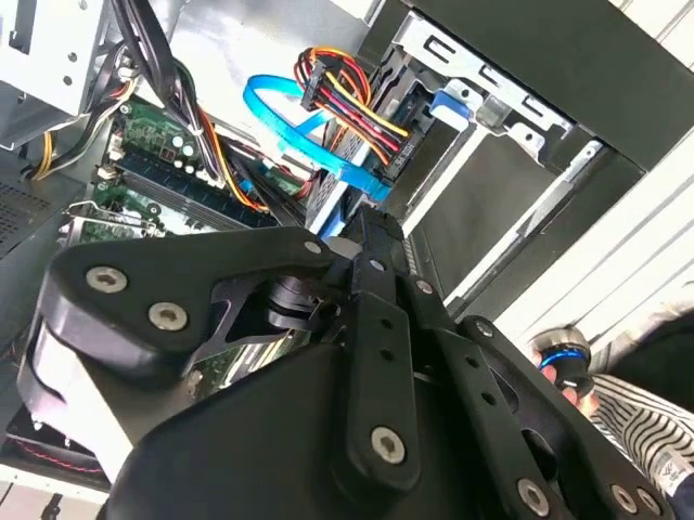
Q: Say the depth of pixel (458,236). Report lengths in centimeters.
A: Approximately 29 cm.
Q: Length of the straight line joining pixel (108,236) and pixel (98,441) (centimeters)?
A: Approximately 36 cm.
Q: Seen from the camera, which is farther off, pixel (412,31) or pixel (568,437)?
A: Pixel (412,31).
Q: Under 8 cm from the camera, pixel (304,458)?
A: Yep.
Q: Give me the depth of pixel (98,441). Report lengths in centimeters.
A: That's 7 cm.
